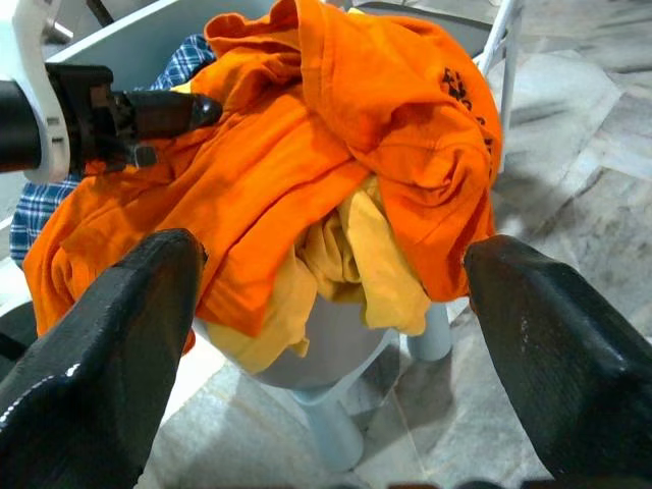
Depth comparison between pixel (220, 153) and pixel (207, 283): which is farther? pixel (220, 153)
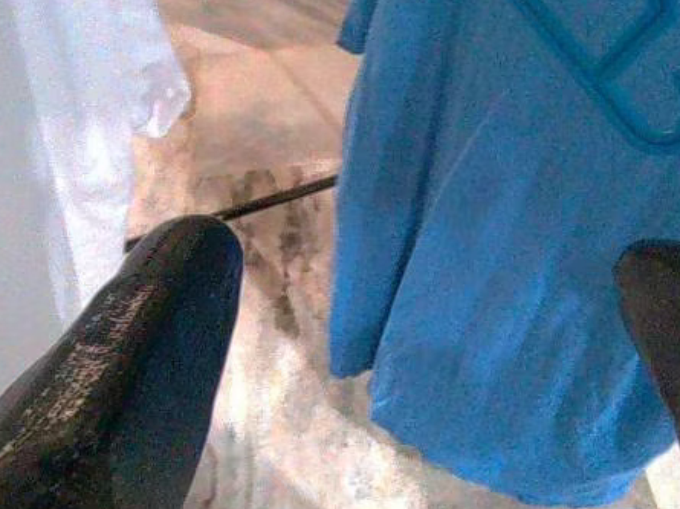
Depth comparison between pixel (260, 156) and pixel (359, 216): which is farther? pixel (260, 156)
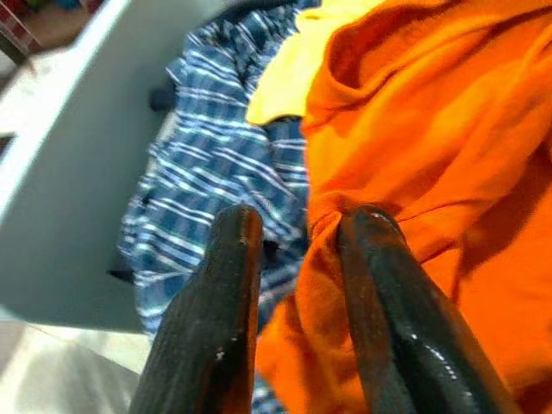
Depth comparison between pixel (101, 64) and pixel (371, 183): which is farther? pixel (101, 64)
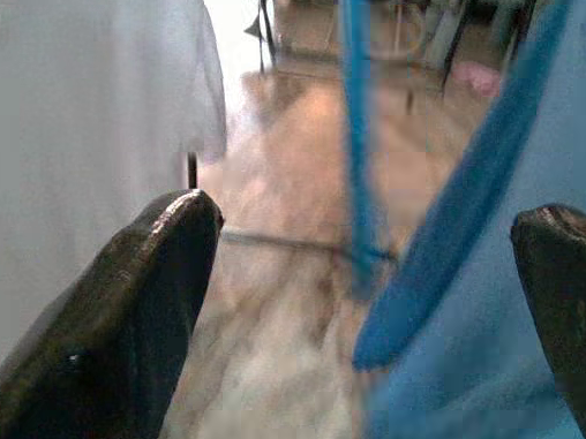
Depth comparison between pixel (305, 284) and pixel (111, 27): which is farther? pixel (305, 284)
